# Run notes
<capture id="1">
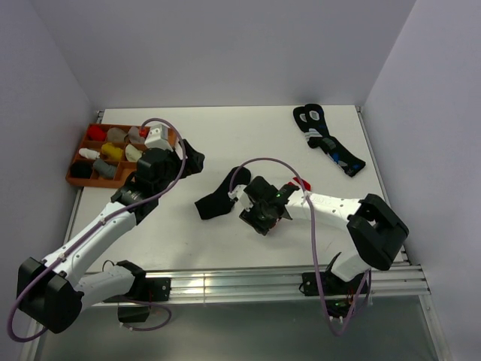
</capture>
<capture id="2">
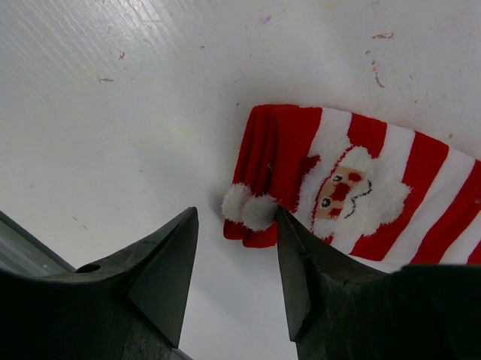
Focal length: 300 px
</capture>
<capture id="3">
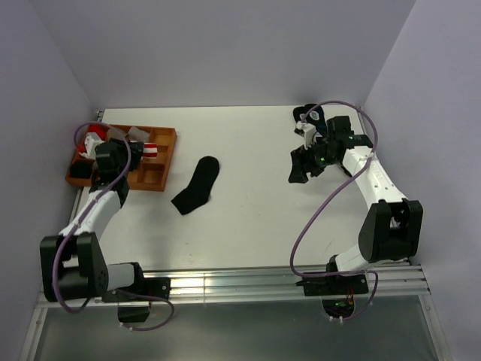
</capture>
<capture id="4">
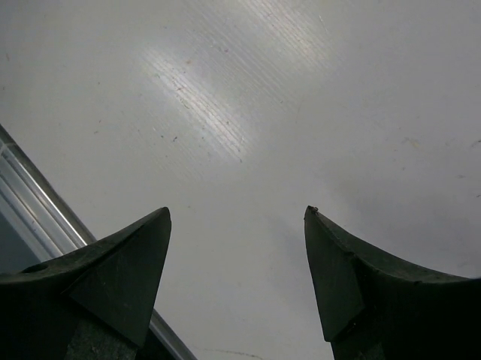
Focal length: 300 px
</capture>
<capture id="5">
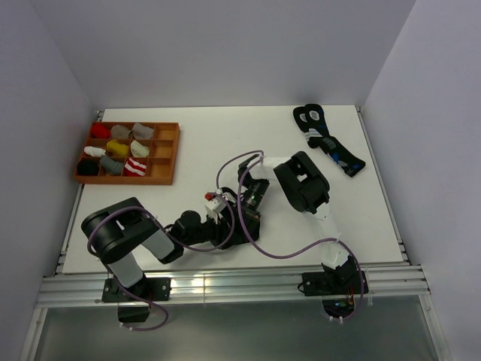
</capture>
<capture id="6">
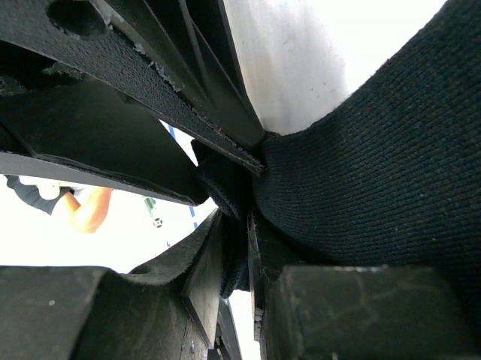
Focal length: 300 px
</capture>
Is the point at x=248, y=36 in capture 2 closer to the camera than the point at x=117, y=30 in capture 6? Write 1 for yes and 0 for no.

0

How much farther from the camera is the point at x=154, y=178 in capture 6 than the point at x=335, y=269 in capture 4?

24 millimeters

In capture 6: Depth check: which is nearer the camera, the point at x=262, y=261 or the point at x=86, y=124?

The point at x=262, y=261

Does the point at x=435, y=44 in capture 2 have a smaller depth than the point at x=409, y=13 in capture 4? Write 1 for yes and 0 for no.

1

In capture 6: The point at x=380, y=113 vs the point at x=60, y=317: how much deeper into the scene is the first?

About 37 millimeters

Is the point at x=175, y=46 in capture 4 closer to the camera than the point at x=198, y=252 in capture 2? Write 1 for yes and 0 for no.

0

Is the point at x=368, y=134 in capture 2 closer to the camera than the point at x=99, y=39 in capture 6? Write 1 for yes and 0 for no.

0

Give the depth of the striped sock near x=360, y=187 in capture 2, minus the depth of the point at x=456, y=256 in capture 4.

-95 millimeters

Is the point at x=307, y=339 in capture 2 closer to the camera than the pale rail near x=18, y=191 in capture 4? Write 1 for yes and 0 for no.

1

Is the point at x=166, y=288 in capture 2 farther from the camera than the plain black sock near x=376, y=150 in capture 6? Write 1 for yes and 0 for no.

1

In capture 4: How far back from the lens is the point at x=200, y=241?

About 326 millimeters

